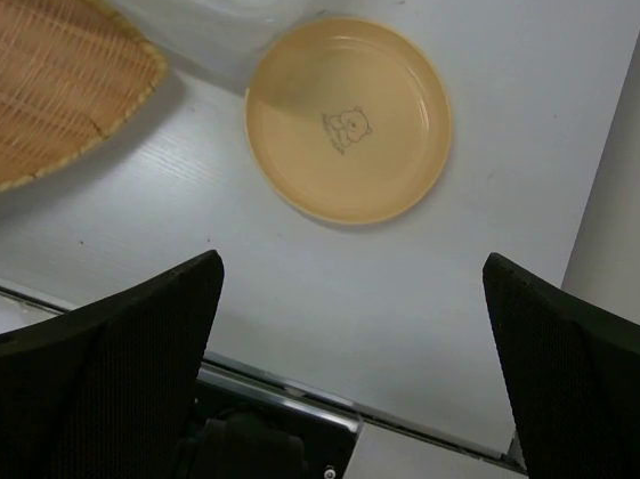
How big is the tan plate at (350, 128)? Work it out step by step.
Physical span ~ 20.0 cm
Edge pixels: (264, 58), (432, 184)
Span in pixels = sqrt((432 - 264)**2 + (184 - 58)**2) = 210 px
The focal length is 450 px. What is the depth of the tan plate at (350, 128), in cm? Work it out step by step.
Distance = focal length * physical span / span in pixels = 450 * 20.0 / 210 = 42.9 cm
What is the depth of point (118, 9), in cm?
39.7
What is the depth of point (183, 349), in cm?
11.7
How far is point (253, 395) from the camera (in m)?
0.399
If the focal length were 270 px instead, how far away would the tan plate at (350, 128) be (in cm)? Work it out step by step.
Distance = focal length * physical span / span in pixels = 270 * 20.0 / 210 = 25.7 cm
